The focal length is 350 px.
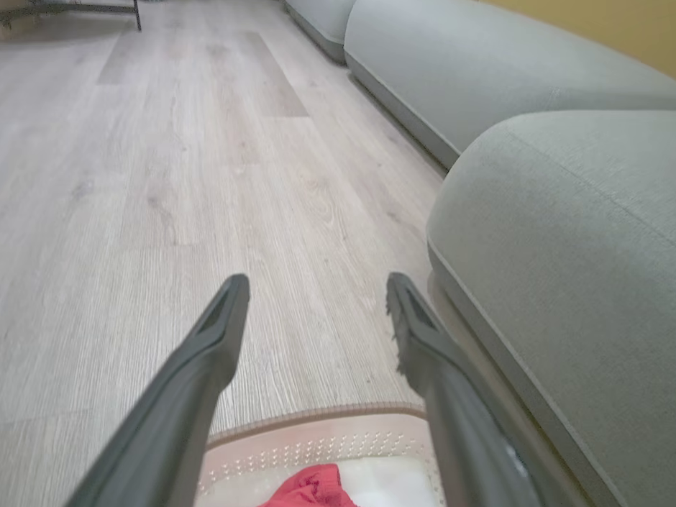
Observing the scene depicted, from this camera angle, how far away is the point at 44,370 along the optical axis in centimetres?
49.0

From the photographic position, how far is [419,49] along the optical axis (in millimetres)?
1022

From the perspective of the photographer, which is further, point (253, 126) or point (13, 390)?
point (253, 126)

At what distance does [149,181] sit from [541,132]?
2.709 ft

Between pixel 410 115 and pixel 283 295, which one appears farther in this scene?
pixel 410 115

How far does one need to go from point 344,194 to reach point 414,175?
248 millimetres

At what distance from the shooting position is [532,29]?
1.012m

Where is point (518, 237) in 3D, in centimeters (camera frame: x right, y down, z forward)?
(23.0, -2.1, 45.2)

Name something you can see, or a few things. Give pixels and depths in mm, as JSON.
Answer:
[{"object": "red cloth", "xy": [308, 493], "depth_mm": 363}]

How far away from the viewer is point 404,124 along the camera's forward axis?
45.67 inches

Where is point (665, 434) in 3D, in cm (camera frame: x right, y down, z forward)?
(30.0, 16.6, 31.9)

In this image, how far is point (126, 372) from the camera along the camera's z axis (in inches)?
20.00

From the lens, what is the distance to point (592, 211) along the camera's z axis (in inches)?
14.88

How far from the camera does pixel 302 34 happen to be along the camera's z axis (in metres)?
2.039

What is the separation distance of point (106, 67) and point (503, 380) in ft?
5.594

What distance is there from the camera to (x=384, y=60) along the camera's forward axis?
120.5 cm

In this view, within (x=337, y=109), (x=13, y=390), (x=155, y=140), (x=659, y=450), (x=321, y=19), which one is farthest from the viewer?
(x=321, y=19)

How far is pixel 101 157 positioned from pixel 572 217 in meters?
1.038
